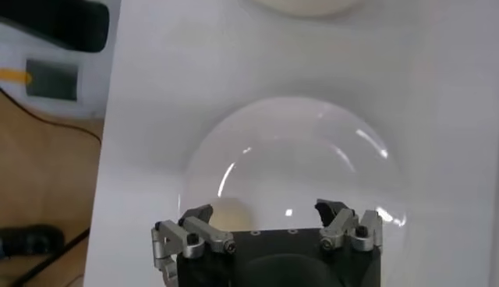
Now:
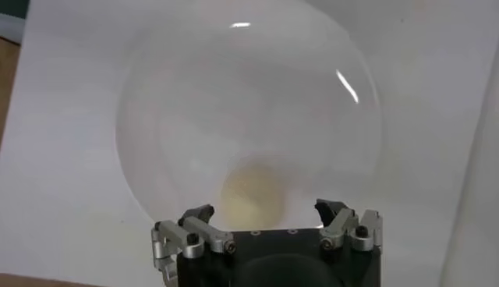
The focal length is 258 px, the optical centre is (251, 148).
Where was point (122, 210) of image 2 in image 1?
out of view
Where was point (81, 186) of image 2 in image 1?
[151, 275]
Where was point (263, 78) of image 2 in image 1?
[291, 165]
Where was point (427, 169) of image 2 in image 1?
[450, 223]
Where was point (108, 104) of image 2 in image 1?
[167, 204]
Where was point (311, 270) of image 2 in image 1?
on the gripper
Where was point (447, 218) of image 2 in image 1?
[478, 267]
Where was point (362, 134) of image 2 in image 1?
[384, 201]
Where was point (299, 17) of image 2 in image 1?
[317, 111]
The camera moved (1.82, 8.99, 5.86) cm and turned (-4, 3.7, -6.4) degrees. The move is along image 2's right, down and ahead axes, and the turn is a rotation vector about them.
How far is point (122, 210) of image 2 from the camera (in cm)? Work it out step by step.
Match in image 1: out of view, so can't triangulate
Depth by eye ≈ 30.7 cm
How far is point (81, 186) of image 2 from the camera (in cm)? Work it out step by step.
Match in image 1: (151, 275)
Lens distortion: small
Without the rotation = (151, 275) rotated by (4, -3.7, 6.4) degrees = (122, 244)
Shift in y = 244 - 186 = 58 px
Pixels from centre = 244 - 148 = 96 px
Depth = (focal length * move down - pixels from centre * move ahead) / shift = (258 * 8.99 - 96 * 5.86) / 58 = (2319.42 - 562.56) / 58 = 1756.86 / 58 = 30.3 cm
